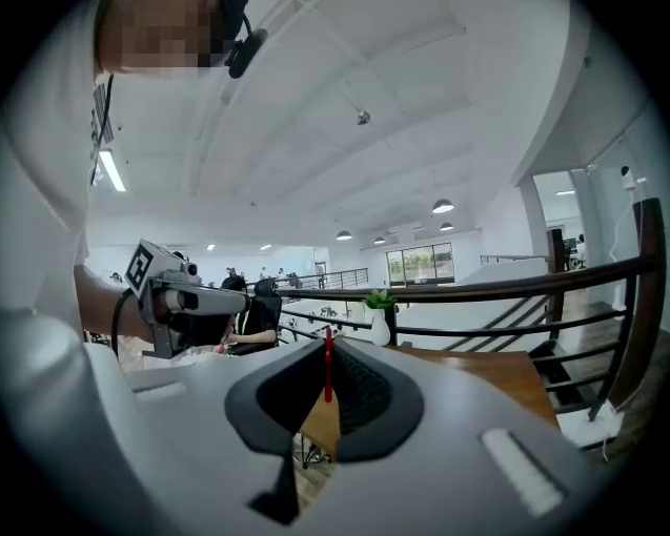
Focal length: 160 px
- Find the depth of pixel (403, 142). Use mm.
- Somewhere near 3233 mm.
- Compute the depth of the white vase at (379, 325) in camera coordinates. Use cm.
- Maybe 93.6 cm.
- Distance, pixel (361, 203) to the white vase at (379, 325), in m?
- Close to 6.336 m.
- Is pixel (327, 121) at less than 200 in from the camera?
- yes
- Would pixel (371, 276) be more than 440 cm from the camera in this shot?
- yes
